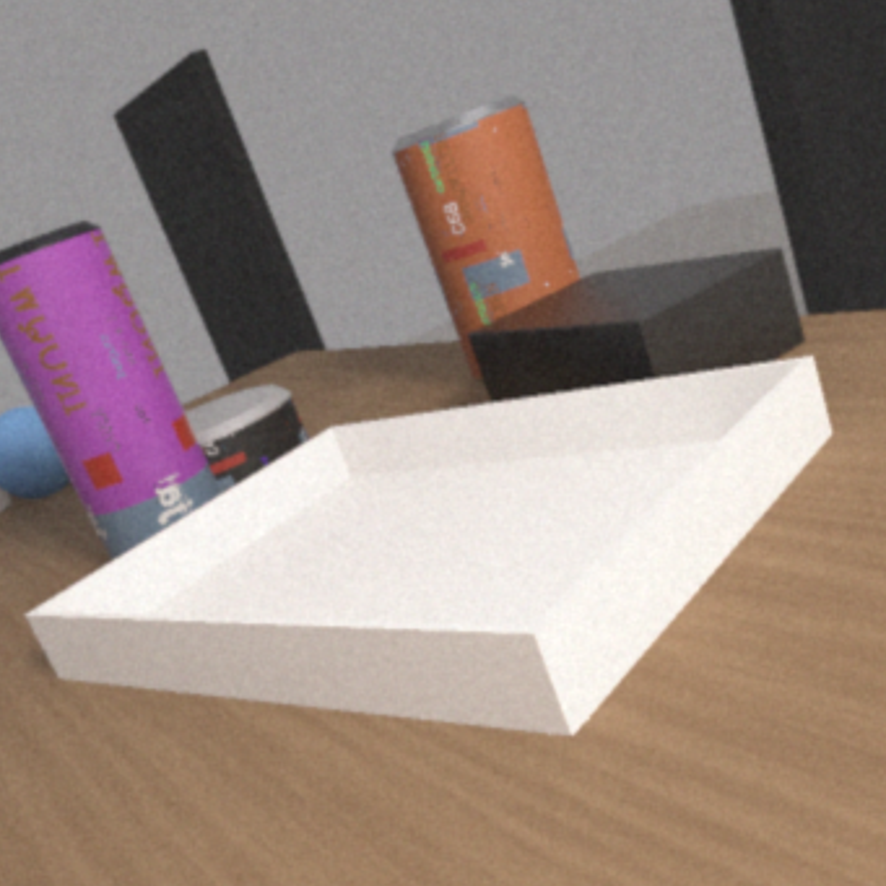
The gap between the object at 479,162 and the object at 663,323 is 17 mm.
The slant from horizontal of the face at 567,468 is 0°.
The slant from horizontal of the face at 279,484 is 90°.
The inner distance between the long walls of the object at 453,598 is 145 mm.
